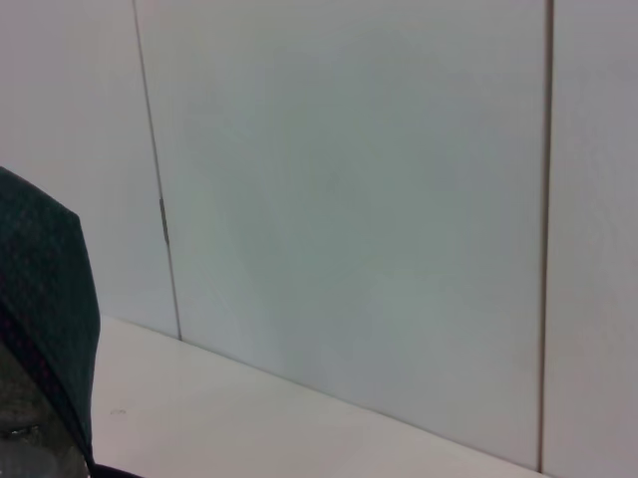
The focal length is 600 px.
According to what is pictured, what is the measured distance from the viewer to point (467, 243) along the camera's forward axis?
1.187 feet

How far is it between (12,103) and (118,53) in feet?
0.78

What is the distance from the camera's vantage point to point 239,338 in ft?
1.79

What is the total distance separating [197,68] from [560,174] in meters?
0.29

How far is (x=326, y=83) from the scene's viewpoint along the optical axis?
399 millimetres

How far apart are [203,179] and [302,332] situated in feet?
0.51

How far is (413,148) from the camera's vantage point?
14.52 inches

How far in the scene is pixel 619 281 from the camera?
1.017 ft

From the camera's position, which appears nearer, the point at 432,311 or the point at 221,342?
the point at 432,311

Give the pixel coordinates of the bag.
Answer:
(40, 298)

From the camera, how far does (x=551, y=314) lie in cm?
33.7

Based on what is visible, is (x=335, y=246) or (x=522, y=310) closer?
(x=522, y=310)

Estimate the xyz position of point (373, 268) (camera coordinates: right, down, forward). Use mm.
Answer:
(33, 19, 415)

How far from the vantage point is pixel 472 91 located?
1.102 ft

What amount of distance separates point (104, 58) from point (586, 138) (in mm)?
423

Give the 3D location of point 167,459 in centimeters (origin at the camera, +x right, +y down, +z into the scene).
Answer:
(-10.7, 14.9, 41.4)

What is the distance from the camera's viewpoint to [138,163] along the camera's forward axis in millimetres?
565
